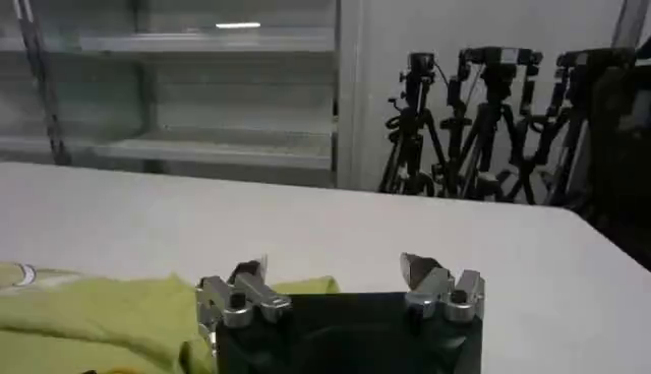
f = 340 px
[request] Estimate how far point x=476, y=181 lies from point x=508, y=51 in the physical scene. Measure in cm.
[reply] 43.2cm
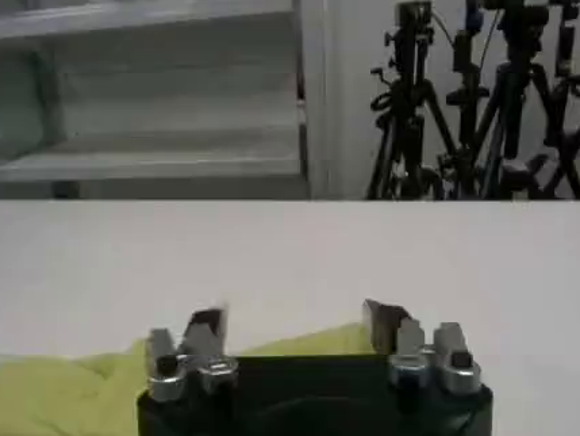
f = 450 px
[request] Estimate how far point x=50, y=58 lies from point x=162, y=157 in the physical scene. Measure in cm.
[reply] 65.5cm
